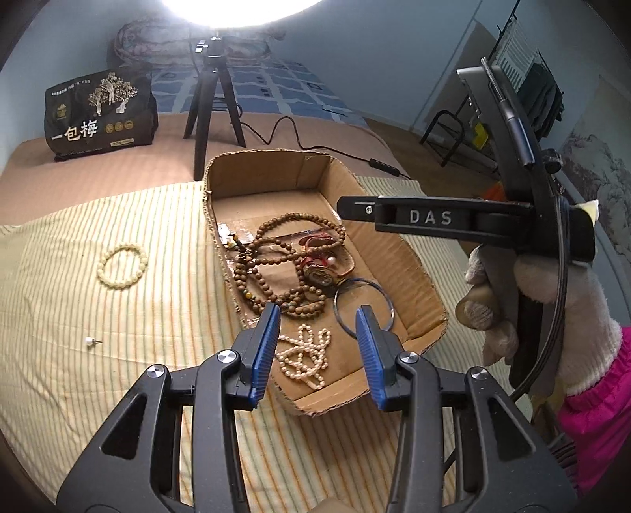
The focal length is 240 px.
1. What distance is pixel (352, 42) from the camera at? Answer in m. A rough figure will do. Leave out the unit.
1.15
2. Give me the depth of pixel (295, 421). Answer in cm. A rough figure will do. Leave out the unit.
16
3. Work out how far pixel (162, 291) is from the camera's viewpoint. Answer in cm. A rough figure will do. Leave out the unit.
19
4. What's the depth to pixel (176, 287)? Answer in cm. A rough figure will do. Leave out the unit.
20
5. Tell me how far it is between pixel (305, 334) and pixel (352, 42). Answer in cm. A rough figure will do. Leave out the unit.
173
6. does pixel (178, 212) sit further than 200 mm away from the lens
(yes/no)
yes
